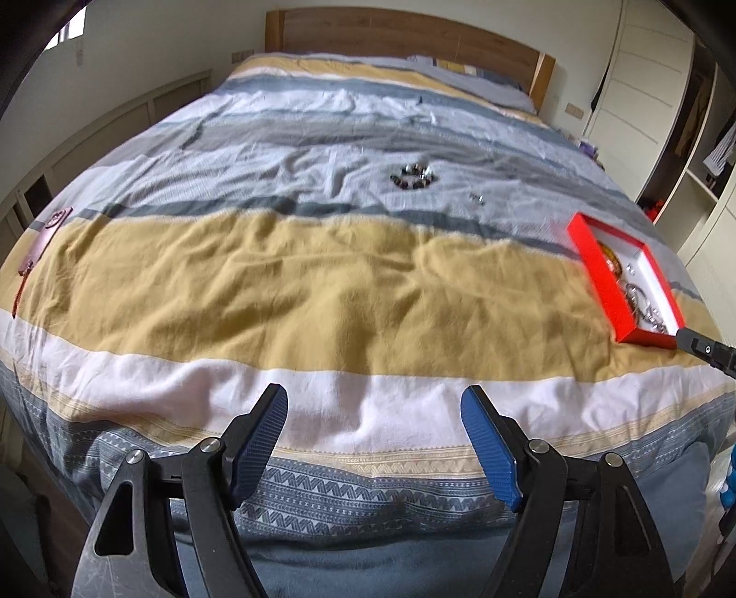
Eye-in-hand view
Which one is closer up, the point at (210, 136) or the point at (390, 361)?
point at (390, 361)
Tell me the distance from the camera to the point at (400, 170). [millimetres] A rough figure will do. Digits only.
361
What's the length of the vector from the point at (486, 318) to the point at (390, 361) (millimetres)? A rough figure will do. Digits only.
86
